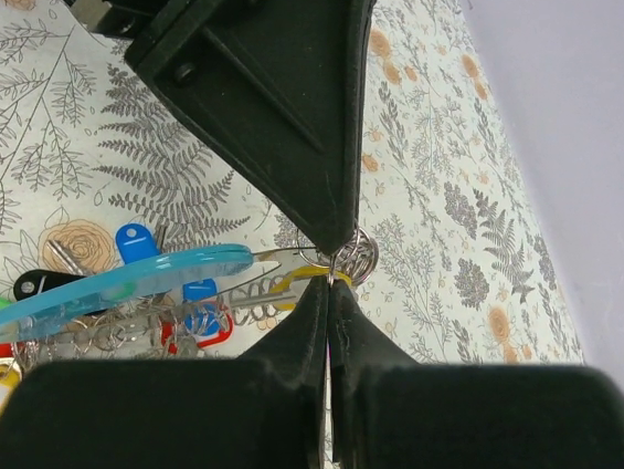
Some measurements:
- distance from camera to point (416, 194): 18.3 in
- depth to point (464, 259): 18.9 in
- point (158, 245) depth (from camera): 11.3 in
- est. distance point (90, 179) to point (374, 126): 11.3 in
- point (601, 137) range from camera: 22.2 in
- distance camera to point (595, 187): 22.5 in
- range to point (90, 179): 10.8 in
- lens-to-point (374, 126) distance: 18.0 in
